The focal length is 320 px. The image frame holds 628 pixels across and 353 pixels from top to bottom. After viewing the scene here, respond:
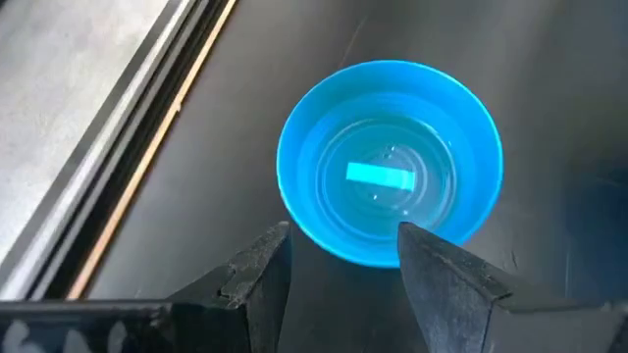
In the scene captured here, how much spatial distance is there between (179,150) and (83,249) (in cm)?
9.8

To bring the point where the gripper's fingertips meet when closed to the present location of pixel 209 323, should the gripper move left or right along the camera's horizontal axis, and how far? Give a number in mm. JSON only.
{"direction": "left", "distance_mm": 25}

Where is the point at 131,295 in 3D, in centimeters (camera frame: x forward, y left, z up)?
(21.8, 12.8, -8.1)

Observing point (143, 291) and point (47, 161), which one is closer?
point (143, 291)

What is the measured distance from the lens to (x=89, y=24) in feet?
5.10

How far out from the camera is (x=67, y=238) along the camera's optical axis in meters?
0.22

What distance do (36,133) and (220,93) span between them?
1.65m

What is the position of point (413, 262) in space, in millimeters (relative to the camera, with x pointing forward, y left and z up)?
(91, -28, -24)

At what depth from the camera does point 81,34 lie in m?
1.54

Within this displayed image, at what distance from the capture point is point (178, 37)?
0.869ft

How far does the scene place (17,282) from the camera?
0.22 metres

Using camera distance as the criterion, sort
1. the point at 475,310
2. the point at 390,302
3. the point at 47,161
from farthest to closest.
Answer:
the point at 47,161
the point at 390,302
the point at 475,310

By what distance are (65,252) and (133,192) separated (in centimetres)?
6.0

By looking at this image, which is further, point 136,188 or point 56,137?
point 56,137

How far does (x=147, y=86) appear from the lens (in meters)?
0.25

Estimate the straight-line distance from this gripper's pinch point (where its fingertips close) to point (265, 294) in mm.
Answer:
45

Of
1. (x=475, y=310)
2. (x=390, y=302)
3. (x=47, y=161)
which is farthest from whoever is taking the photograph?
(x=47, y=161)

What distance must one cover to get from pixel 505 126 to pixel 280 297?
194 mm

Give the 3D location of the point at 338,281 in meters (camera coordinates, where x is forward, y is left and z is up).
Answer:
(0.197, -0.013, -0.064)

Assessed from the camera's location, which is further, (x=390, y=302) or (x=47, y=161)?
(x=47, y=161)

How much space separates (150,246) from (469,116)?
0.23 meters

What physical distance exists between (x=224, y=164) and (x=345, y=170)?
92mm

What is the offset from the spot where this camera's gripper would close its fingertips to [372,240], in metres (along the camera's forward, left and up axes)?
(0.089, -0.025, -0.019)

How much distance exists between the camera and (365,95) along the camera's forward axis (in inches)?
8.04

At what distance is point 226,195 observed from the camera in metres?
0.23

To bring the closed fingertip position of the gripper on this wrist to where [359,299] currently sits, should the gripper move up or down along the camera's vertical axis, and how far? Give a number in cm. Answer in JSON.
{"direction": "down", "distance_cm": 5.4}

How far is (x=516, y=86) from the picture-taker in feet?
0.70
